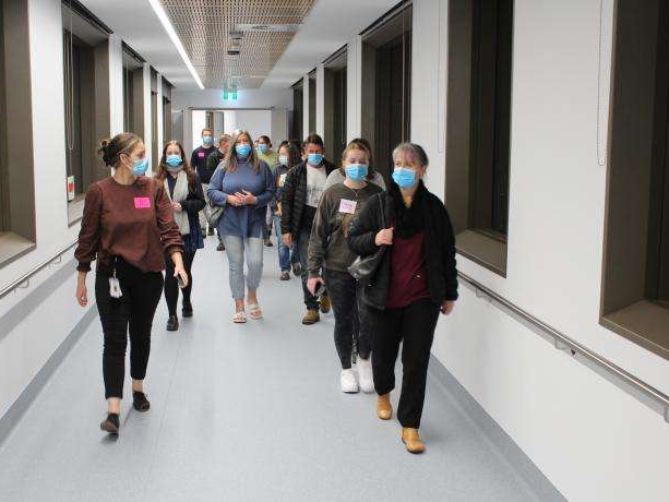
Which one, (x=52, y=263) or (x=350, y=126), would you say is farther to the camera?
(x=350, y=126)

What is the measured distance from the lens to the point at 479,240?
535 cm

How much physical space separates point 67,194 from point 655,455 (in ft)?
17.4

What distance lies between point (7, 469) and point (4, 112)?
8.35ft

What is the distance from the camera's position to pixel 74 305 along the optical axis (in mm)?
6704

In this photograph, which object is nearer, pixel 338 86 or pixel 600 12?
pixel 600 12

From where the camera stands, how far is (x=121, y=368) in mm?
4486

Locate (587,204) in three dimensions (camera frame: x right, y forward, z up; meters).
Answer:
(0.97, 3.19, 0.18)

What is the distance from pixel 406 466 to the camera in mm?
4075

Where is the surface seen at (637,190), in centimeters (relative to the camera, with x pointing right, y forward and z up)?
(110, 300, 22)

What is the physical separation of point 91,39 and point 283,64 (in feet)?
16.2

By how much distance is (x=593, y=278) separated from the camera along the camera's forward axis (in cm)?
315

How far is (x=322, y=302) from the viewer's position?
7.75 m

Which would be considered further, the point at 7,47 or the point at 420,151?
the point at 7,47

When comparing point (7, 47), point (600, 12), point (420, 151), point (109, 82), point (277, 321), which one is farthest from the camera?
point (109, 82)

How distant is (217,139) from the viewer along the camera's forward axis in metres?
25.7

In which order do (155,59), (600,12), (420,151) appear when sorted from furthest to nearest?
(155,59)
(420,151)
(600,12)

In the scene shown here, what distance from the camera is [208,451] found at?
4.20 meters

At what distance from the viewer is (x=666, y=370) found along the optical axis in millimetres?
2602

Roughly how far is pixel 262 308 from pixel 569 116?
4.99 metres

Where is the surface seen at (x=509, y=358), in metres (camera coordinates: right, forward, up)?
(0.88, 4.17, -0.54)

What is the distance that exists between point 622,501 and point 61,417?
318 centimetres

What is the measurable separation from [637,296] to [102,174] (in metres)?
7.06
